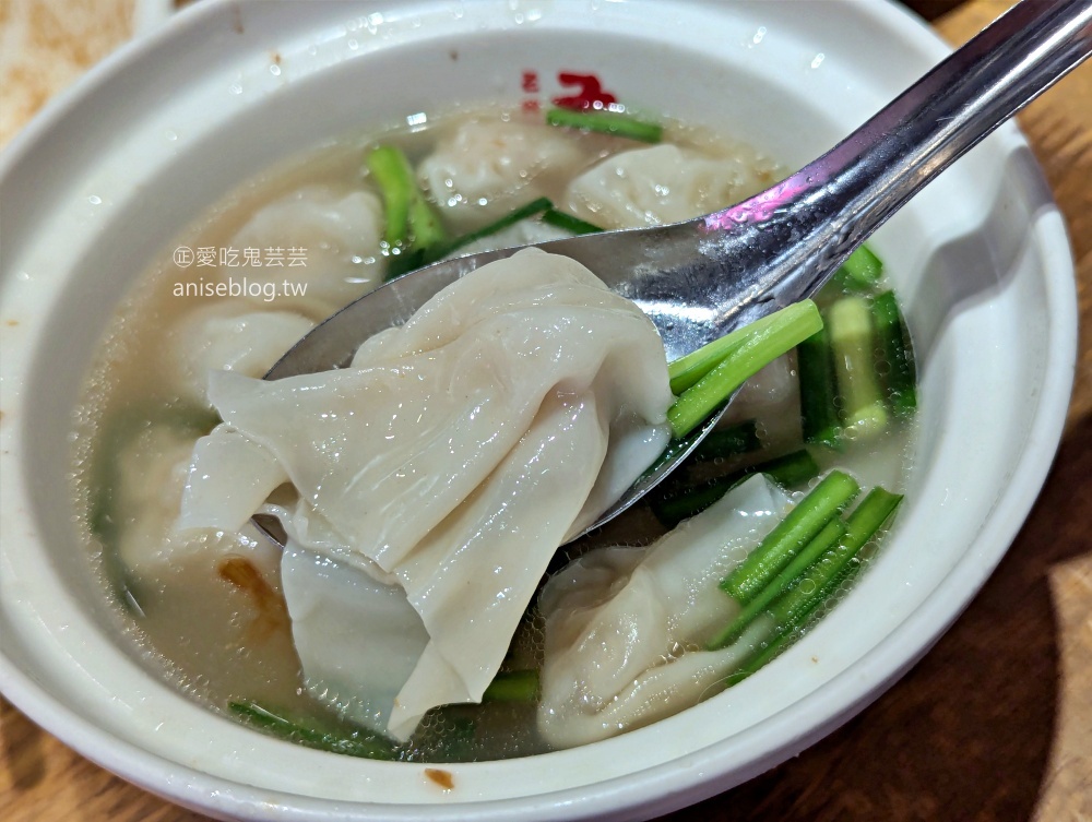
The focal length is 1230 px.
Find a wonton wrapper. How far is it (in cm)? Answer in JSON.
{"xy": [450, 459], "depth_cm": 17.8}
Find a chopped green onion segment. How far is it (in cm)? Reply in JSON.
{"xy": [312, 733], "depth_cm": 18.7}
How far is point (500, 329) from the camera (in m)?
0.180
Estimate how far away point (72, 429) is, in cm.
21.3
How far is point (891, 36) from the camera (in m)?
0.216
